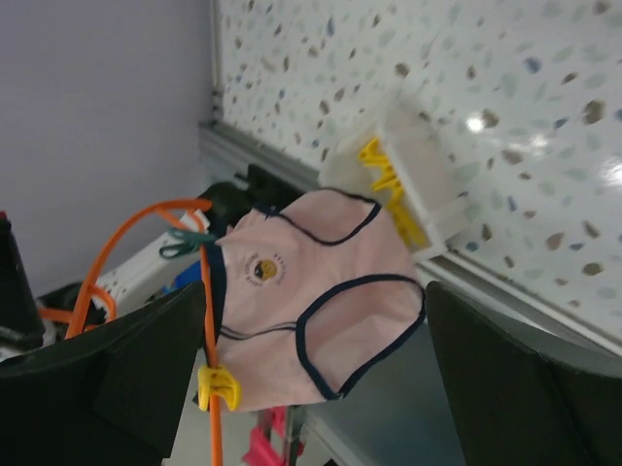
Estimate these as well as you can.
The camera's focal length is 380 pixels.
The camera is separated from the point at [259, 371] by 0.298 m.
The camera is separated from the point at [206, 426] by 1.883 m.
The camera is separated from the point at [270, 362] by 0.305 m.
